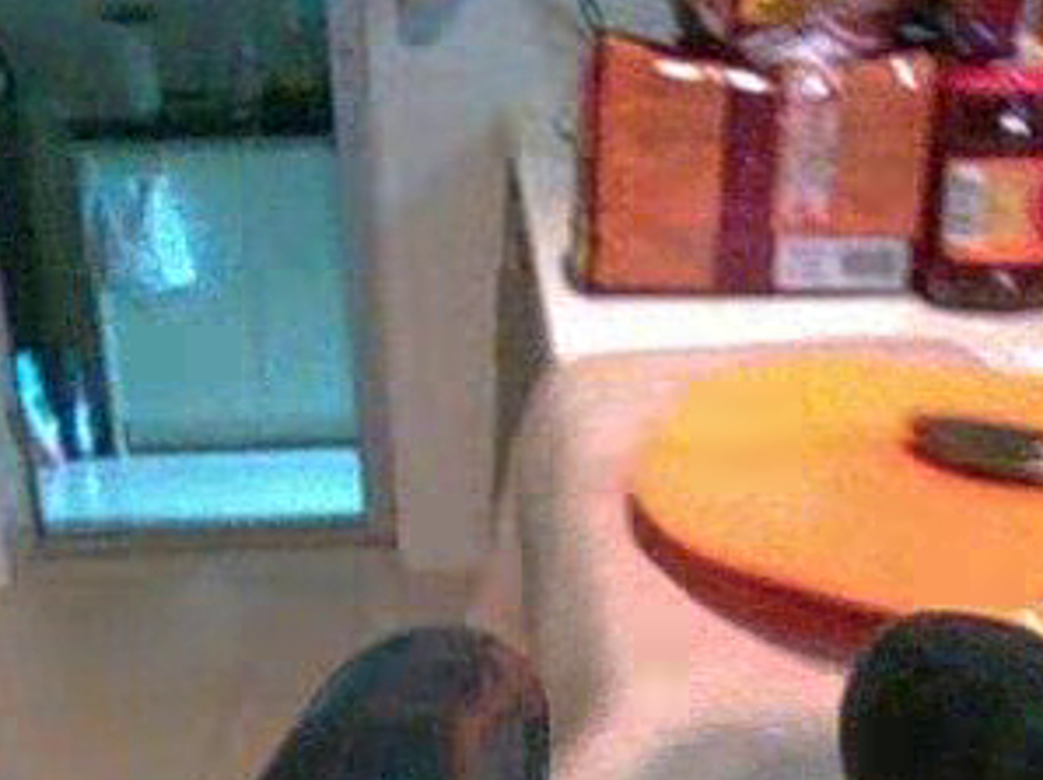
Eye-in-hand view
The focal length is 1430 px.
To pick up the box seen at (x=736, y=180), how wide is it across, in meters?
I'd say 0.098 m.

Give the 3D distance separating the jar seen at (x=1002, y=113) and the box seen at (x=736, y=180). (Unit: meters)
Around 0.122 m.

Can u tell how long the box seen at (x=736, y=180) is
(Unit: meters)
Approximately 0.161 m.

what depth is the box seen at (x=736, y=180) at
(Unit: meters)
Close to 0.668 m.

